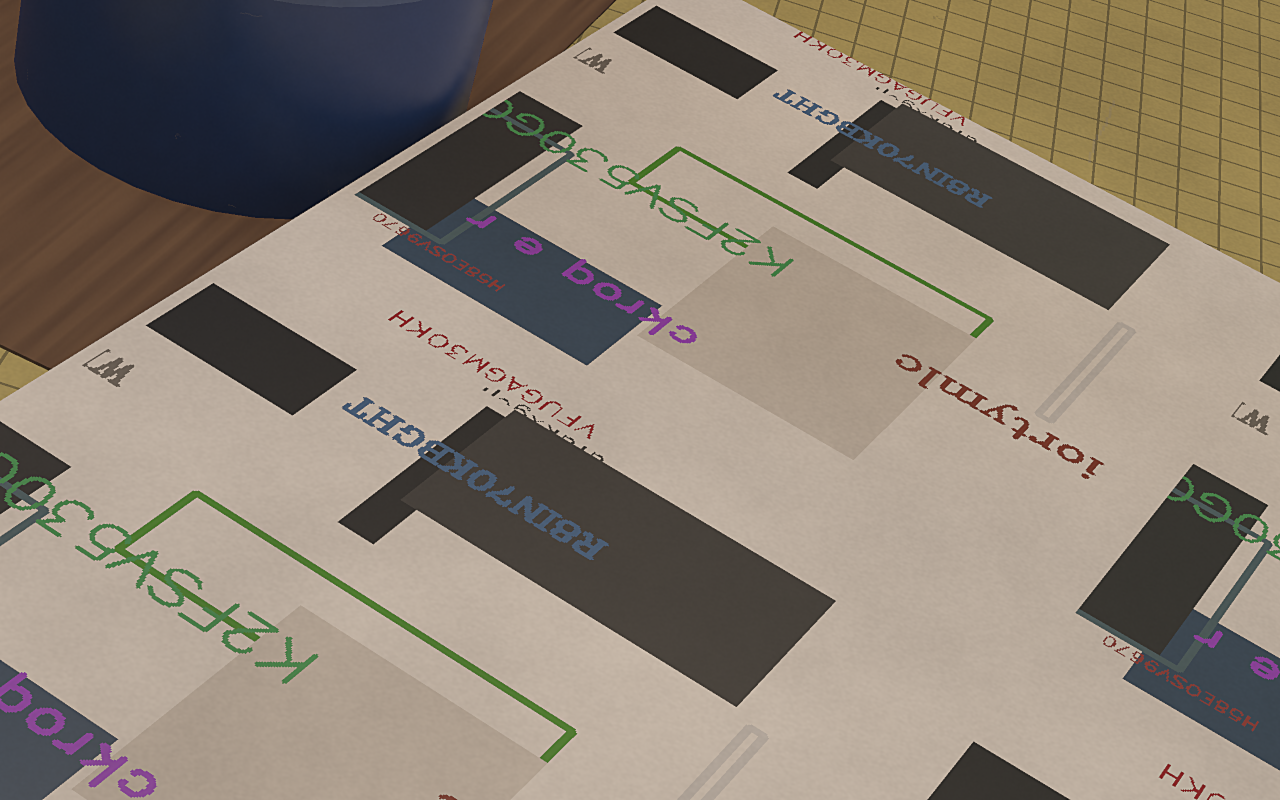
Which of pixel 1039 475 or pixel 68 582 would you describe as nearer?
pixel 68 582

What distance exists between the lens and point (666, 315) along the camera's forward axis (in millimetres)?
402

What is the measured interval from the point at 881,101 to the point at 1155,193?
0.212 ft

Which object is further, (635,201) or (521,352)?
(635,201)

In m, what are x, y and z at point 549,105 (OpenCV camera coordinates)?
(-0.015, -0.049, 0.441)

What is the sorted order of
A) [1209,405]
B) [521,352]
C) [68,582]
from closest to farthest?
[68,582] → [521,352] → [1209,405]

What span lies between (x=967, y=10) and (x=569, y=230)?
0.516ft

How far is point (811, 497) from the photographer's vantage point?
1.236 ft

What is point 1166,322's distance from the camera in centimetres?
43.5

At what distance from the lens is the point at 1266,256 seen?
0.493 m

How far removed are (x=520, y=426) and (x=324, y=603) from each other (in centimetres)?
4.9

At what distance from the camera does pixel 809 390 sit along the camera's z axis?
0.396m

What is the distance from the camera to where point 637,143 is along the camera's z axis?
1.438 ft

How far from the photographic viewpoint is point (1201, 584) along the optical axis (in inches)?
15.08

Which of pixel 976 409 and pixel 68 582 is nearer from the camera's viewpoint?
pixel 68 582

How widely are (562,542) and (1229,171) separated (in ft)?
0.694

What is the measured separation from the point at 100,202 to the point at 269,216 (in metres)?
0.027

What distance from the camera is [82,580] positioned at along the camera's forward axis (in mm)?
328

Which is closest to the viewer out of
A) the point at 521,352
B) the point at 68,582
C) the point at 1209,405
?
the point at 68,582

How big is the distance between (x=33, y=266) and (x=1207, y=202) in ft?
0.737

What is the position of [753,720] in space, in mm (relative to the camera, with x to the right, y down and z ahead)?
(14, 41, 338)

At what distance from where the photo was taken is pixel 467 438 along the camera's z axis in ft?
1.208

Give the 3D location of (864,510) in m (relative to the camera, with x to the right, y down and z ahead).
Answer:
(0.032, 0.016, 0.377)
